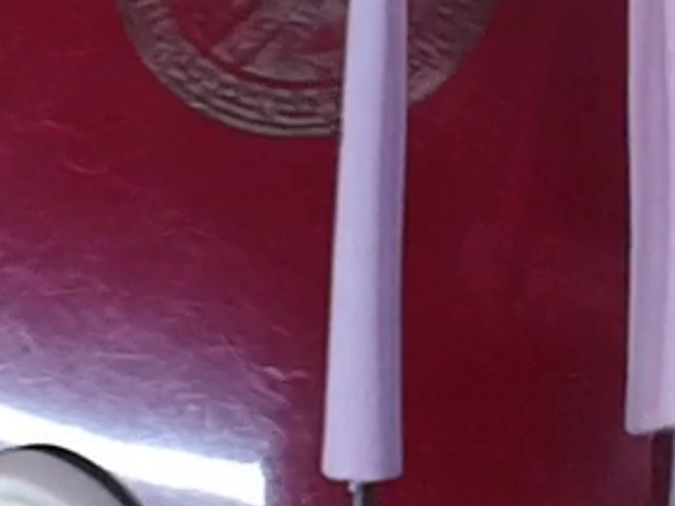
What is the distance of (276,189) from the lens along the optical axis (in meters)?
0.142

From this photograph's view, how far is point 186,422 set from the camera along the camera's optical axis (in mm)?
147

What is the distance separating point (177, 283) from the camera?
14.5 cm

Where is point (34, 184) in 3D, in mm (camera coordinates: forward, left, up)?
(145, 56, 12)

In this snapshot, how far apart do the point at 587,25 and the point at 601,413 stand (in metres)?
0.070

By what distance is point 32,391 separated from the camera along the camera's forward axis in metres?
0.149

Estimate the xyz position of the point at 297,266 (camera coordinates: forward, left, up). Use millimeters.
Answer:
(143, 7, -2)

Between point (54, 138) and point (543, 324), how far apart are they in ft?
0.310

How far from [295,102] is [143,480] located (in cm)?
7.5

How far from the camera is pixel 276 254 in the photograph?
0.469ft

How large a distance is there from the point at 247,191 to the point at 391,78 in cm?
6.0

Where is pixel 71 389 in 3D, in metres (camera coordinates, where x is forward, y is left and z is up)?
(0.148, 0.050, -0.026)

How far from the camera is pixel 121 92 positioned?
142mm

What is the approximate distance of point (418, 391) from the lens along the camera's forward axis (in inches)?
5.65

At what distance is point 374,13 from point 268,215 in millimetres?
61

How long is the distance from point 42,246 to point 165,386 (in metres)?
0.034

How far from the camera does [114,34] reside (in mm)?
141

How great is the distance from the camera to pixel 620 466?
5.60 inches
